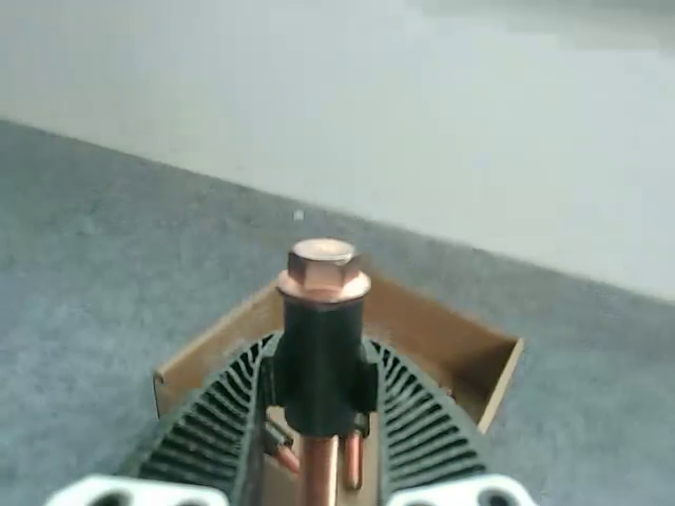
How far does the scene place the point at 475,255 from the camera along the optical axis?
1.562 feet

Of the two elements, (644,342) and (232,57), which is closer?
(644,342)

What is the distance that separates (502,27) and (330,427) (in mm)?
377

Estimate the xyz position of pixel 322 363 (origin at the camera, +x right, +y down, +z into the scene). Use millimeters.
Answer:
(-6, 25, 106)

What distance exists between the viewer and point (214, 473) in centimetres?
7.8

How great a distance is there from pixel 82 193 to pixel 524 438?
1.458 feet

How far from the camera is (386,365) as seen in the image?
11.1 cm

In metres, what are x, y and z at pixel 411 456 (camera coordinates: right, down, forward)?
(0.011, 0.035, 0.083)

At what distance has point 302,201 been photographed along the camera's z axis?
517mm

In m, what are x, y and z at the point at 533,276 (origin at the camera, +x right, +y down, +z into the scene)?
(0.176, 0.022, 0.459)

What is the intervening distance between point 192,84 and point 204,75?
1.8cm

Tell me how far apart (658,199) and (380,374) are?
0.416 metres

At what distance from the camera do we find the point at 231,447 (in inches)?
3.37

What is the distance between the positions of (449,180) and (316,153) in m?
0.137

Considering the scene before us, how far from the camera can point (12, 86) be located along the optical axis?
55.0 centimetres

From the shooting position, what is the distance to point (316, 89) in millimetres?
454

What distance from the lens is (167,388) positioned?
0.790 ft

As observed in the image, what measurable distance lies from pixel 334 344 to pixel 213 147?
456 mm

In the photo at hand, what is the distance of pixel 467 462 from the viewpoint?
81mm

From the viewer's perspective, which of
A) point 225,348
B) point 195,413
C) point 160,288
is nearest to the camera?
point 195,413

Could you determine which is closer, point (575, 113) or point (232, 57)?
point (575, 113)

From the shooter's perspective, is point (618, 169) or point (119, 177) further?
point (119, 177)

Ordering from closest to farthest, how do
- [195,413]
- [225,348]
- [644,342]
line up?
[195,413], [225,348], [644,342]
